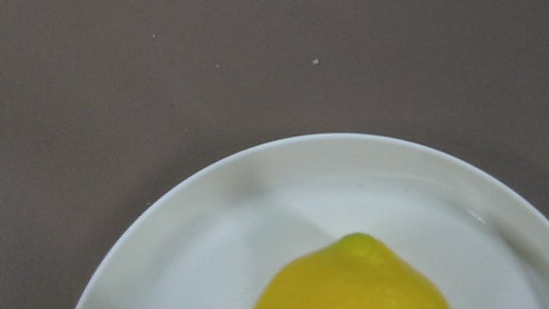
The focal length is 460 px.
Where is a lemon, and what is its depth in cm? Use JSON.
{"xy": [348, 300], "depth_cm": 12.5}
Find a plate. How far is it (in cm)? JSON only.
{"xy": [174, 290], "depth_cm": 16.2}
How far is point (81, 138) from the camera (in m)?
0.18
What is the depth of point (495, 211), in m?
0.16
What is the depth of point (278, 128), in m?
0.18
